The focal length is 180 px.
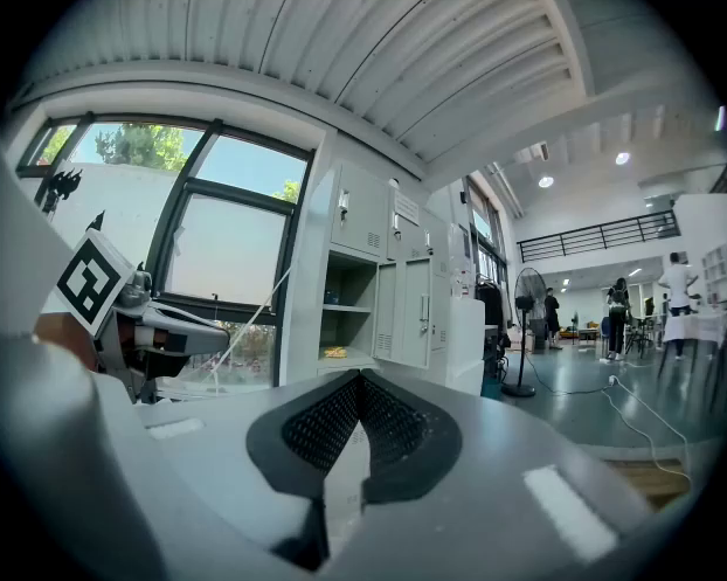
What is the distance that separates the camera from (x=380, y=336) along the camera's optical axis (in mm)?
739

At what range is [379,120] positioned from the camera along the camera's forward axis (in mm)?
1258

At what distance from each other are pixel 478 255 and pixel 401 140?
2658 mm

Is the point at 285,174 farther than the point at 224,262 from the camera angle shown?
Yes

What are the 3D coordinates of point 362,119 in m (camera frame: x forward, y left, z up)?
(1.241, 0.006, 1.584)

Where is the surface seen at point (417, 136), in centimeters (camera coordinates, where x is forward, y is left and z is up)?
(137.6, -54.7, 154.3)

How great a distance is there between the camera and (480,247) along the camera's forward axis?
337.0cm

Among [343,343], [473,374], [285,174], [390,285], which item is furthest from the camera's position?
[285,174]

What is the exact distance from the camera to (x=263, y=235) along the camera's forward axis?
1.165 metres

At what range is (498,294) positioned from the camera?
2210 millimetres

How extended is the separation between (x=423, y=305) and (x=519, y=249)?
6.144 metres

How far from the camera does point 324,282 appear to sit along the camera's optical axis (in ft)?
2.087

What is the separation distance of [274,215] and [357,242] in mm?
897

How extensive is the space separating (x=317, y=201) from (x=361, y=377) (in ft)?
3.090

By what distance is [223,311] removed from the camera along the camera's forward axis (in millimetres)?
959

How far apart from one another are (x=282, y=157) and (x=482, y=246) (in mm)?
4015

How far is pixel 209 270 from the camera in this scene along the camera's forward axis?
95.4 cm

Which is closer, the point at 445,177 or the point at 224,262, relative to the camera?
the point at 224,262

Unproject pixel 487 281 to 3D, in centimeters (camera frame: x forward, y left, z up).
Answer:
(233.8, -187.4, 12.9)

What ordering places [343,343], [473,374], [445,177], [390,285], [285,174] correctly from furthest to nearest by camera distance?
1. [445,177]
2. [285,174]
3. [473,374]
4. [343,343]
5. [390,285]

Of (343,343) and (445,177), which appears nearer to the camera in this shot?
(343,343)

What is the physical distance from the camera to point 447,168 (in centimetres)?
151.0

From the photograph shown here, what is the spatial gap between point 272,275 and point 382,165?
4.697 feet
